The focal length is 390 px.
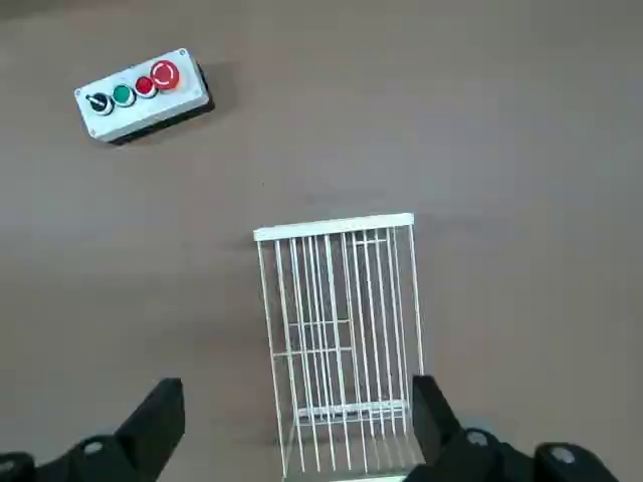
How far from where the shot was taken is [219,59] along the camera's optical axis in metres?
0.587

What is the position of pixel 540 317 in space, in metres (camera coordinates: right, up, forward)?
(0.337, -0.117, 0.599)

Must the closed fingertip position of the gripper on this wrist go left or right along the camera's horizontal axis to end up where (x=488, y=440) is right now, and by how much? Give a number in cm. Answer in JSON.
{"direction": "right", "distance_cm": 4.9}

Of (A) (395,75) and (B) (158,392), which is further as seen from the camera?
(A) (395,75)

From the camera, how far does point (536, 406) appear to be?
608 mm

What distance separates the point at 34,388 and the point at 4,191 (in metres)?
0.318

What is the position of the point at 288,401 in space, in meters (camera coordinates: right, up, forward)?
(-0.054, -0.252, 0.618)

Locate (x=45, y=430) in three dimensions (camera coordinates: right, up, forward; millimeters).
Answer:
(-449, -304, 626)

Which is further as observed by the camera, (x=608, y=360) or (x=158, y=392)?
(x=608, y=360)

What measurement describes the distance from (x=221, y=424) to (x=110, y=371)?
0.650 ft

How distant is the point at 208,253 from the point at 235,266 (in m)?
0.047

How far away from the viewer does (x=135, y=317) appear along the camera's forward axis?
0.613 m

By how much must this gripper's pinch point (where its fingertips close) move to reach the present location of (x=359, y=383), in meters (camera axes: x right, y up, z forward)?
(0.066, -0.167, 0.456)

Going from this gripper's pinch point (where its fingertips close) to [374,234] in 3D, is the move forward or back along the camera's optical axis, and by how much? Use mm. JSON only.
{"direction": "forward", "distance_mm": 439}

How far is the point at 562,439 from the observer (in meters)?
0.611

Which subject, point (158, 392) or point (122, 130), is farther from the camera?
point (122, 130)

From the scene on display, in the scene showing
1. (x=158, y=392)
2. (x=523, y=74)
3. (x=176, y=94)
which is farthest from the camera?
(x=523, y=74)

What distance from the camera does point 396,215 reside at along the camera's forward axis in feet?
1.378

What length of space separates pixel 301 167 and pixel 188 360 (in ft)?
1.163

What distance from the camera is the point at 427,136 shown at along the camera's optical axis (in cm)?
58.7

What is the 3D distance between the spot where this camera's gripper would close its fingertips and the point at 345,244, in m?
0.436

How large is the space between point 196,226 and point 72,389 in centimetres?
33.4

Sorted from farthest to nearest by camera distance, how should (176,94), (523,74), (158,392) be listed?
(523,74)
(176,94)
(158,392)

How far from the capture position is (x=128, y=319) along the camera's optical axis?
61.4 centimetres

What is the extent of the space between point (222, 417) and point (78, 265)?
0.332 meters

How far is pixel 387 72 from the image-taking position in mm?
582

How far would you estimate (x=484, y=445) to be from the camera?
93 mm
